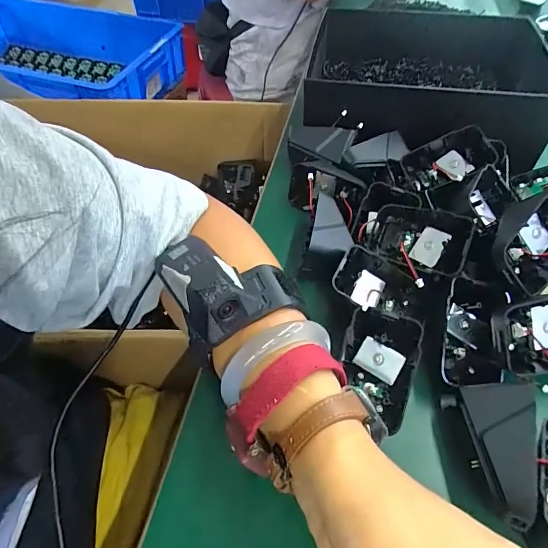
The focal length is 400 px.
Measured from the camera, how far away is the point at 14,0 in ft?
4.16

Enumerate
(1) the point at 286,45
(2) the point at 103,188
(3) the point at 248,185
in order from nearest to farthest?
(2) the point at 103,188 → (3) the point at 248,185 → (1) the point at 286,45

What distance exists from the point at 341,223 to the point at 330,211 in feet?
0.04

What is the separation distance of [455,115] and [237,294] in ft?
0.92

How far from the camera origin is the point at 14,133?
0.16 m

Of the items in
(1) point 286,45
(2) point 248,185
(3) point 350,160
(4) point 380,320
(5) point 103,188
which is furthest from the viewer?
(1) point 286,45

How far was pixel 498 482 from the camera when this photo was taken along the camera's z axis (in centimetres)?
20.4

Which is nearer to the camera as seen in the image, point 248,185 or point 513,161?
point 513,161

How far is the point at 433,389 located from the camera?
0.27 metres

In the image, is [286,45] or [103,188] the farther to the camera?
[286,45]

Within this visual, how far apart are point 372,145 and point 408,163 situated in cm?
3.7

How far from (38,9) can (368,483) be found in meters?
1.66

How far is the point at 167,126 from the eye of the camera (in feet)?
2.21

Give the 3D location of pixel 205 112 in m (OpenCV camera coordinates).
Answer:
(-0.113, -0.268, 0.643)

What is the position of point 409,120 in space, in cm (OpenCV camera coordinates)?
(12.6, -14.2, 35.6)

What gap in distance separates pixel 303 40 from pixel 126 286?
72.4 cm

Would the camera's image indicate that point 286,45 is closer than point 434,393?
No

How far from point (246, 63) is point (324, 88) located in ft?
1.75

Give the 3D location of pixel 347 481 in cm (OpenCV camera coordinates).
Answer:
(2.8, 7.9, 16.1)

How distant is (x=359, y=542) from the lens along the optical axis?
149mm

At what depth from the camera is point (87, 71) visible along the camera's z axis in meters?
1.13

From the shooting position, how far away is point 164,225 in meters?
0.24

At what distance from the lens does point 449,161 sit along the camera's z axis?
33.5 centimetres
